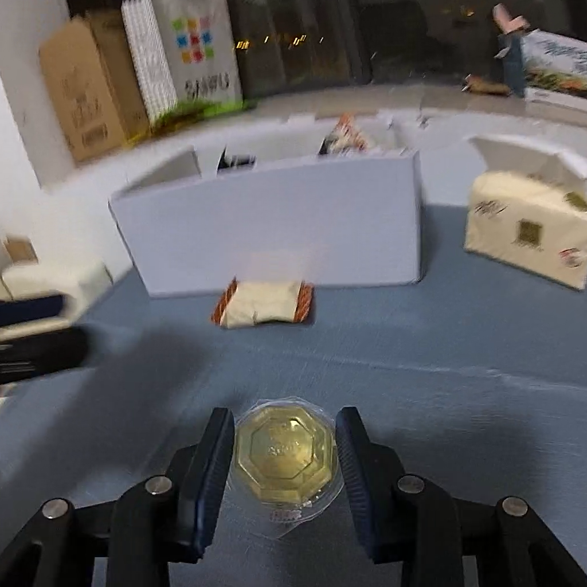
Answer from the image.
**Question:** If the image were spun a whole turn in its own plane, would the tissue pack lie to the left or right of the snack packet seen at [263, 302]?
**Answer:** right

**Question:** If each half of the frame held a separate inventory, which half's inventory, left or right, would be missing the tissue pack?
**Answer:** left

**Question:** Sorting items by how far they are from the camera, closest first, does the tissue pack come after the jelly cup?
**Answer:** yes

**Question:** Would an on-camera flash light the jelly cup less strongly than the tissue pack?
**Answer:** no

